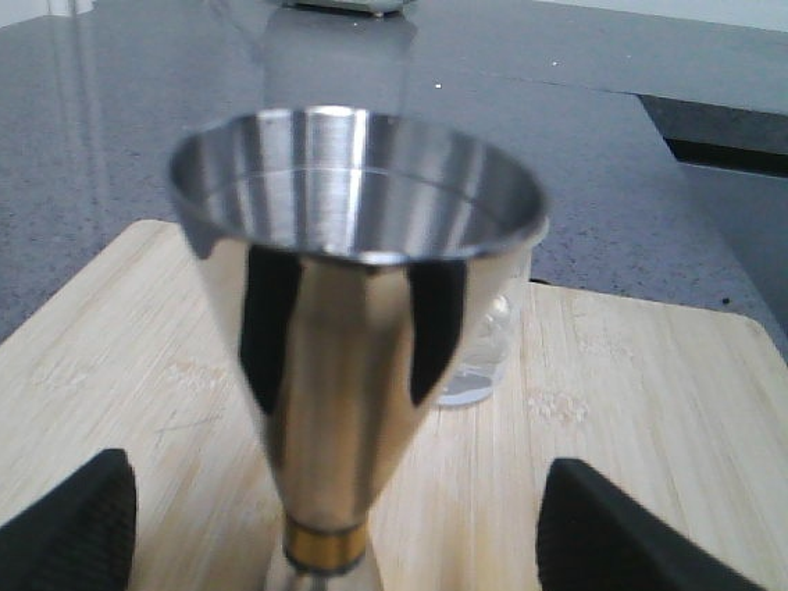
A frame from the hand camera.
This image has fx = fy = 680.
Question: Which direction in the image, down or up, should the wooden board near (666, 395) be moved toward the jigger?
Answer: Up

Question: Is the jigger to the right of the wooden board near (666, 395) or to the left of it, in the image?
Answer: Left

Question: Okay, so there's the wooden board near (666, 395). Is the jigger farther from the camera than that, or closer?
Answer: Closer

